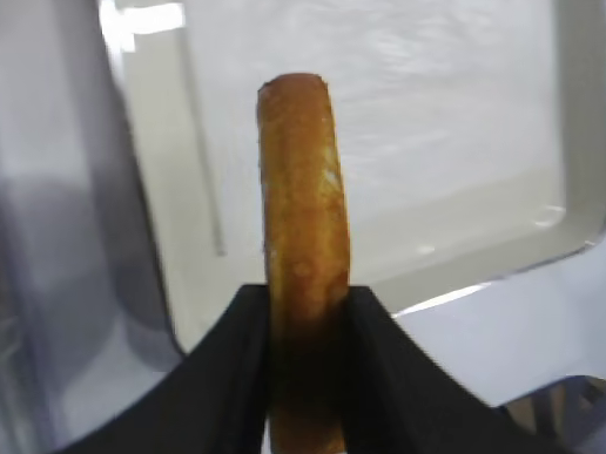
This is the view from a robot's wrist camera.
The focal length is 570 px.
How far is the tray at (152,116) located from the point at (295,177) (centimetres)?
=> 17.4 cm
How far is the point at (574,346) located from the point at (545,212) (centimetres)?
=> 9.6 cm
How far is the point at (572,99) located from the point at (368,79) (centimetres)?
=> 12.6 cm
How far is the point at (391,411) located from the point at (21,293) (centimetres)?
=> 23.5 cm
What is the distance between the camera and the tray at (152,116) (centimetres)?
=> 26.5 cm
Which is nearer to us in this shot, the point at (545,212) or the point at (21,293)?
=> The point at (21,293)
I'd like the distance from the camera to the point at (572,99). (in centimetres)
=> 32.8 cm
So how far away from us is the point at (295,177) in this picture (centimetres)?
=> 11.0 cm
